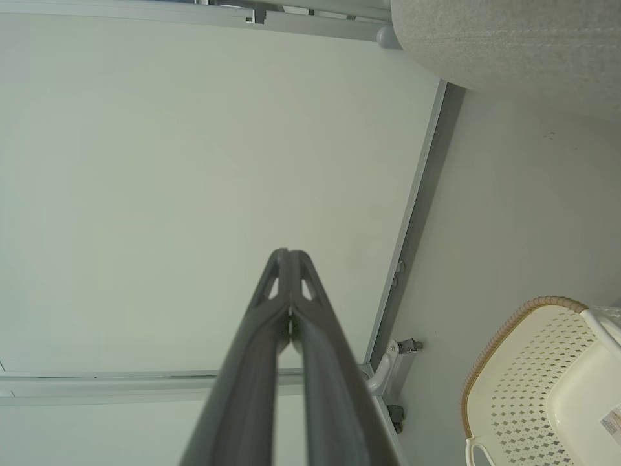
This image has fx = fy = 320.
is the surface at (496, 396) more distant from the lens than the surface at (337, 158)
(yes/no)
No

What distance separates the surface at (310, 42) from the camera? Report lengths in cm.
63.3

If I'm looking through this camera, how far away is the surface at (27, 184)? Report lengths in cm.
64.3

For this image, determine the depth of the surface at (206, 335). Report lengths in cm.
93.0

